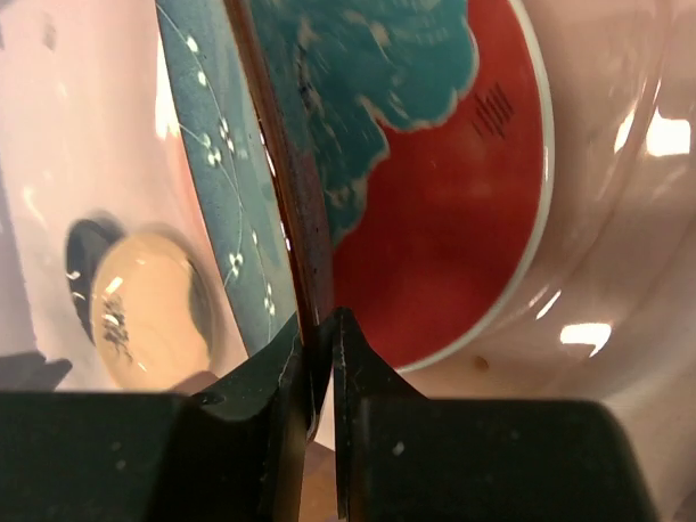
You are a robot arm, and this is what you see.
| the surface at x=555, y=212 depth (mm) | 182 |
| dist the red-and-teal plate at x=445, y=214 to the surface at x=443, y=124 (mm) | 39 |
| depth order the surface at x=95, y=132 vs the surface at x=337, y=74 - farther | surface at x=95, y=132 |
